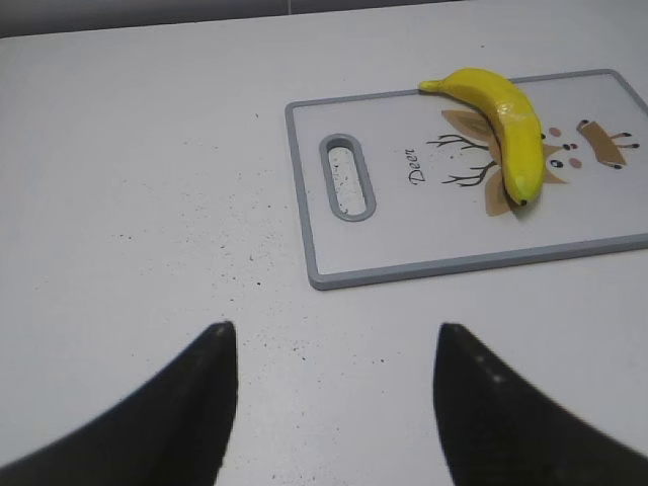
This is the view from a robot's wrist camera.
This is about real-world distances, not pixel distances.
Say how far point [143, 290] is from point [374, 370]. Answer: 7.2 inches.
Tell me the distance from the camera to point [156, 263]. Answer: 15.5 inches.
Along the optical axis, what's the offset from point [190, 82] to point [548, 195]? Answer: -4.6 inches.
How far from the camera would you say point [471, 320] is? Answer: 14.1 inches.
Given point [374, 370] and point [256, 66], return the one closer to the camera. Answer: Point [374, 370].
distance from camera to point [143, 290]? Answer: 14.9 inches.
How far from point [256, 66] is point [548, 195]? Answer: 13.1 inches.
